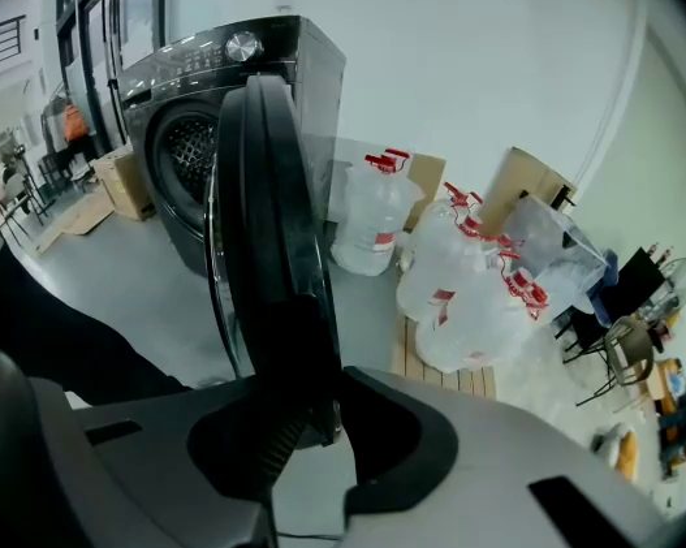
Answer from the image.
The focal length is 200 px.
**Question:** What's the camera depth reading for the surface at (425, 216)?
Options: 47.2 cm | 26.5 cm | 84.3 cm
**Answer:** 84.3 cm

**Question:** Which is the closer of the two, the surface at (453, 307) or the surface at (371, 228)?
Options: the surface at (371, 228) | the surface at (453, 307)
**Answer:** the surface at (453, 307)

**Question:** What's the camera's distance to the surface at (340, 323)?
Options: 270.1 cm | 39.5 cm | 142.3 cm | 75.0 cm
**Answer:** 75.0 cm

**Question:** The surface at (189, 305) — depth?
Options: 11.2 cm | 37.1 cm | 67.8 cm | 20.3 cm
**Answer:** 67.8 cm

